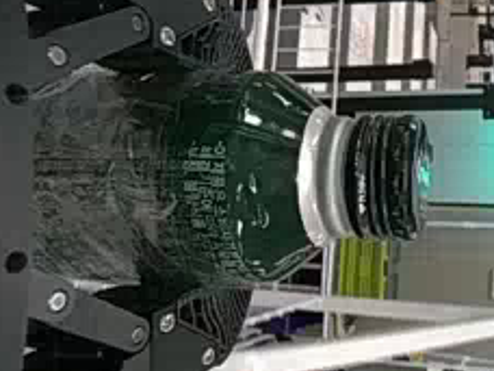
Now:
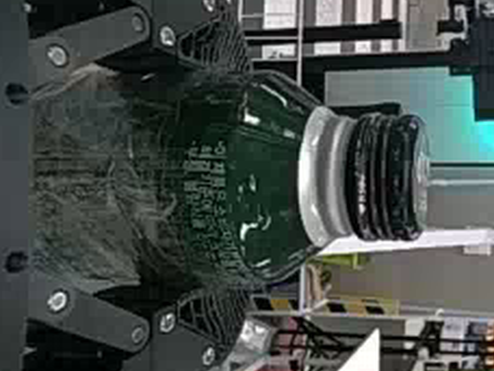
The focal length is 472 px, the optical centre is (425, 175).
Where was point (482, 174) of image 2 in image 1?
out of view
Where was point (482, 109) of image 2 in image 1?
out of view
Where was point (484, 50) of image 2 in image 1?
out of view
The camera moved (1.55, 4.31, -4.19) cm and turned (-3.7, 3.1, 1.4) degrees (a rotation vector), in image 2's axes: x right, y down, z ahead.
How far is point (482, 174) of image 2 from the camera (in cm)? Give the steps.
Match in image 1: out of view, so can't triangulate
Depth by eye ≈ 218.2 cm
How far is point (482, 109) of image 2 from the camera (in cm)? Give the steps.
Match in image 1: out of view, so can't triangulate
Depth by eye ≈ 156.2 cm
